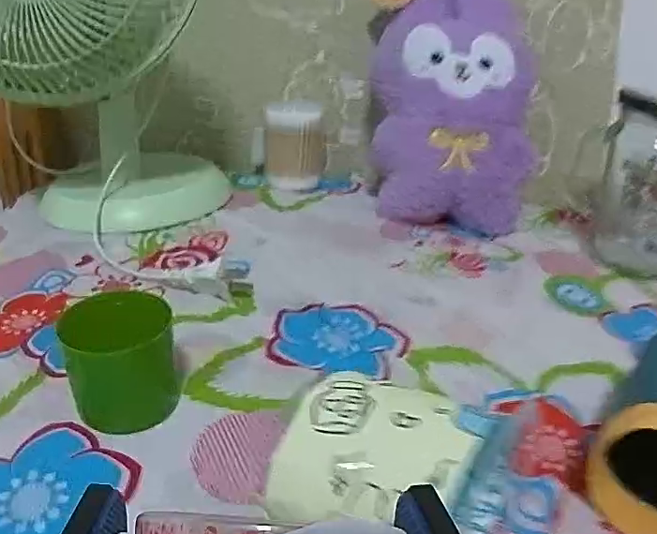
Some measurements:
Q1. Compute the norm of the vector from point (624,175) to point (54,215). (Unit: cm) Roughly is fine. Number only.
A1. 46

Q2. In this image, is point (475,33) over 60 cm away from the camera? (Y/N)
A2. N

Q3. In three-dimensional space, how far apart are point (374,284) and point (267,357)? (Unit: cm) Roughly is fine. Number only.
A3. 11

Q4. Distance of point (221,201) from the lens? (Unit: cm) Roughly is fine. Number only.
A4. 49

Q5. What's the z-distance of point (54,215) from the camera? (Unit: cm) Roughly is fine. Number only.
A5. 45

Q6. Which is at a greater distance from the camera, point (374,284) or point (267,357)?
A6. point (374,284)

